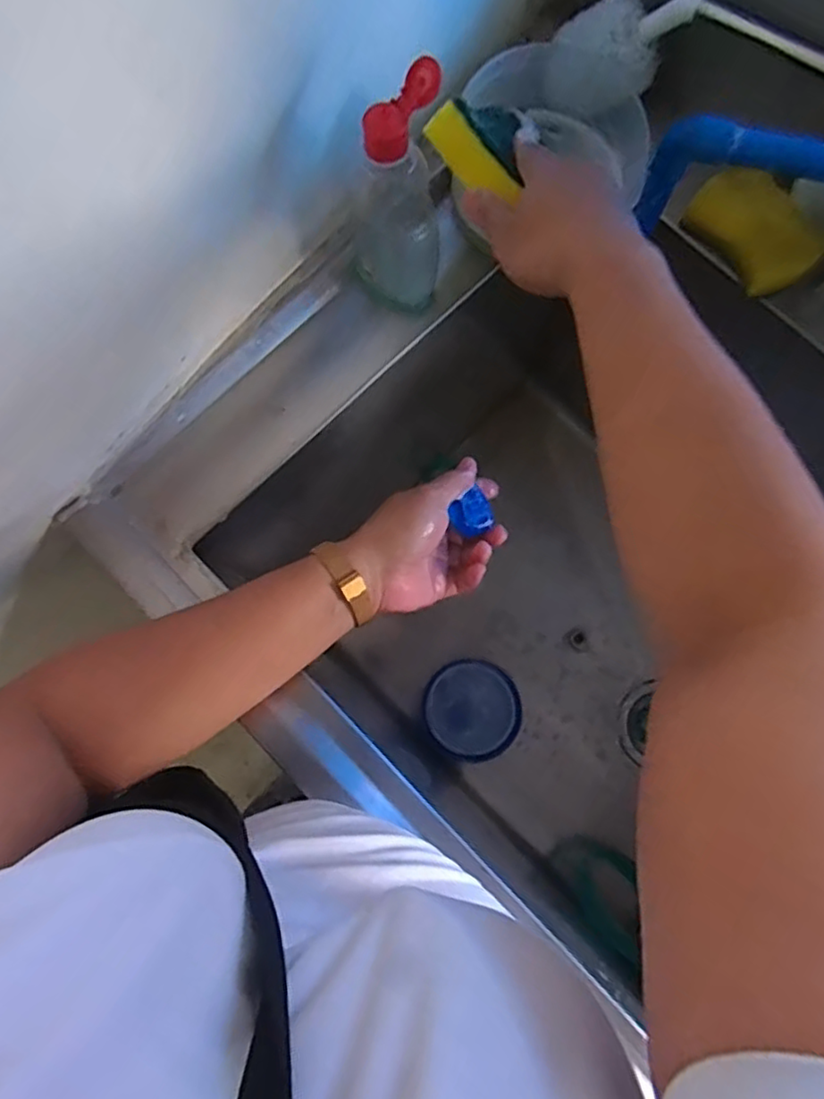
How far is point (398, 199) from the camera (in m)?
0.406
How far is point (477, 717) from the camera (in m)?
0.793
